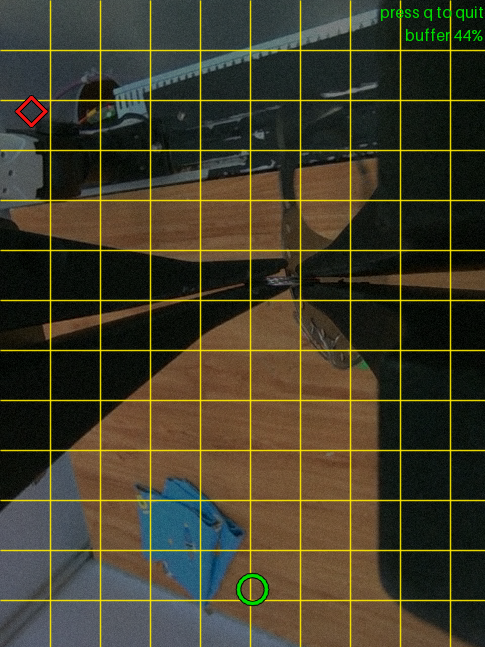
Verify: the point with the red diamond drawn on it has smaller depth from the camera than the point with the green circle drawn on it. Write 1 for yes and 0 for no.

1

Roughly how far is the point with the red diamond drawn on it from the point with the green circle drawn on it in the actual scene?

About 81 centimeters apart.

